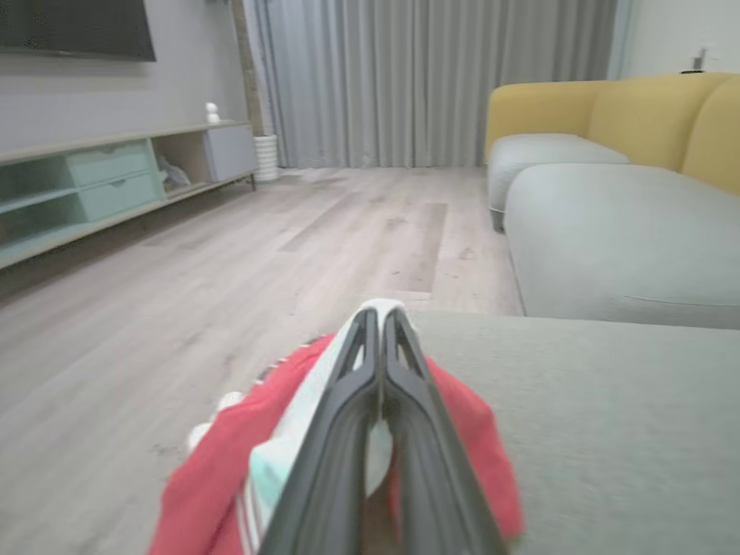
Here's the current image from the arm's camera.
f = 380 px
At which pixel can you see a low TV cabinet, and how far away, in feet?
(64, 193), 5.1 feet
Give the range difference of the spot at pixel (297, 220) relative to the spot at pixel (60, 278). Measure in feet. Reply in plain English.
The front-to-back separation from the spot at pixel (60, 278) back to the spot at pixel (297, 220) is 1.9 feet.
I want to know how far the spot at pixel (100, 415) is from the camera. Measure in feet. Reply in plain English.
Looking through the camera, the spot at pixel (100, 415) is about 2.7 feet away.
